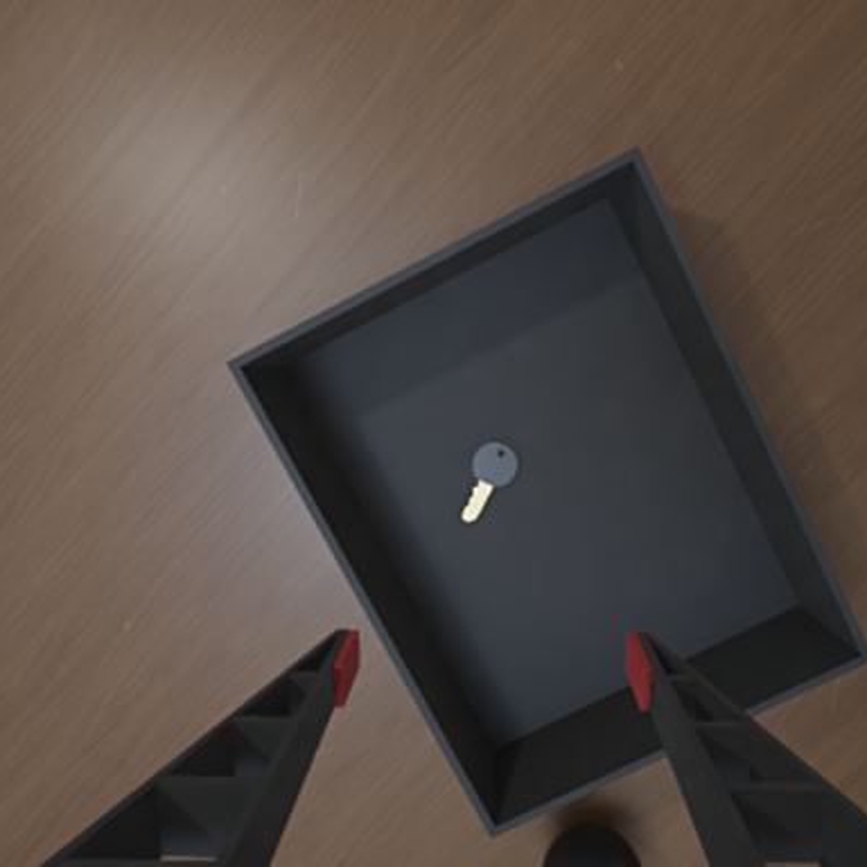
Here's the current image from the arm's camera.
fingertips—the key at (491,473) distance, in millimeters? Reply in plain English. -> Measured at the fingertips, my distance to the key at (491,473) is 176 mm.
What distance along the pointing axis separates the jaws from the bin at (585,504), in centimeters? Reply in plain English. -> Ignoring sideways offset, the bin at (585,504) is ahead of the fingertips along the tool axis by 17.9 cm.
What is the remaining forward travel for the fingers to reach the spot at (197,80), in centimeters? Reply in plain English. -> The approach depth from the fingertips to the spot at (197,80) is about 19.2 cm.
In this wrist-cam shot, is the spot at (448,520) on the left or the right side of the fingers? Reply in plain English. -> Relative to the gripper, the spot at (448,520) is on the left.
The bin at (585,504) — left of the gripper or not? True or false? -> false
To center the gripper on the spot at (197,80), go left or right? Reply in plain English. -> The spot at (197,80) is positioned to the gripper's left.
